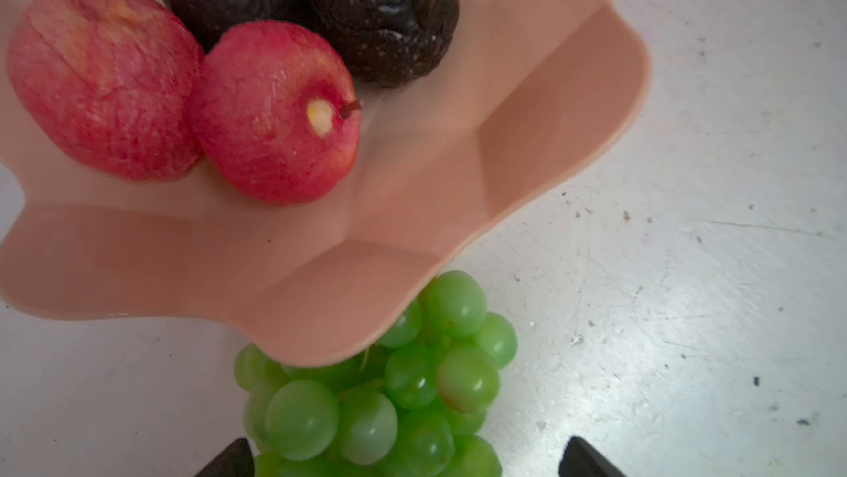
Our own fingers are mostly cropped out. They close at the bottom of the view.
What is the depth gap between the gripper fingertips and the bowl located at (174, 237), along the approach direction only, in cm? Estimated 5.7cm.
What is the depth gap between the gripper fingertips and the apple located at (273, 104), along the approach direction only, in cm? Estimated 5.1cm.
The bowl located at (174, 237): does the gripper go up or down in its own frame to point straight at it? In gripper coordinates, the vertical direction toward the bowl located at (174, 237) is up.
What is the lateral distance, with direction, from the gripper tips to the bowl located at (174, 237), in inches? Should be 3.5in to the left.
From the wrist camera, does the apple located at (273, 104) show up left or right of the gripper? left
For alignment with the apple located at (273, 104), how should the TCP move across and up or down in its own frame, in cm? Move the gripper 4.0cm to the left and 8.8cm up.
